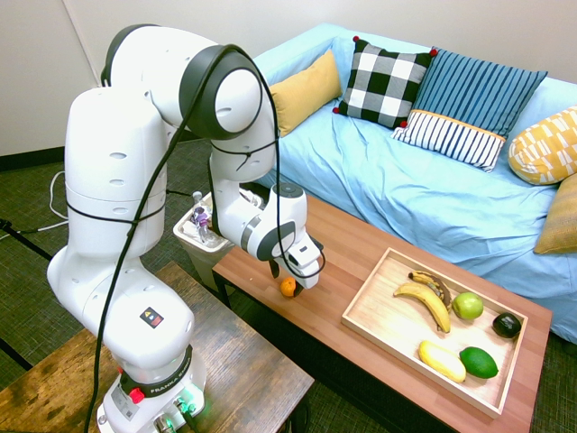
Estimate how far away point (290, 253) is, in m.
0.86
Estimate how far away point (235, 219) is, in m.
0.78
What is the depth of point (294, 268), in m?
0.92
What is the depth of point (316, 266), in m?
0.88
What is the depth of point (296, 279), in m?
0.95
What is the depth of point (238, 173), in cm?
59.6
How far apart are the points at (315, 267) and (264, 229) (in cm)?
19.7
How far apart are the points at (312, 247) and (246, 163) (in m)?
0.36
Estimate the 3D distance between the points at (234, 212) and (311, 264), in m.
0.23
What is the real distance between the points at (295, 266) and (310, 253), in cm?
6.8
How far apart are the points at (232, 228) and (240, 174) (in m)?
0.21
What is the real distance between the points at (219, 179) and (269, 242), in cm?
16.4
